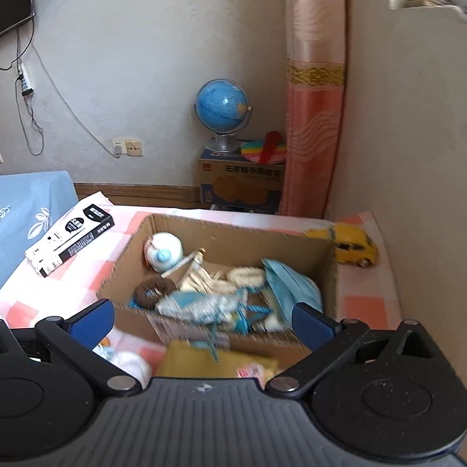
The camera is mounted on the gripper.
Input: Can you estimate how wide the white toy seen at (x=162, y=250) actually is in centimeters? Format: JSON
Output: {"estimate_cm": 4.6}
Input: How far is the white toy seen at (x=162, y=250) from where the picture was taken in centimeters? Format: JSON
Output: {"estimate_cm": 31.7}
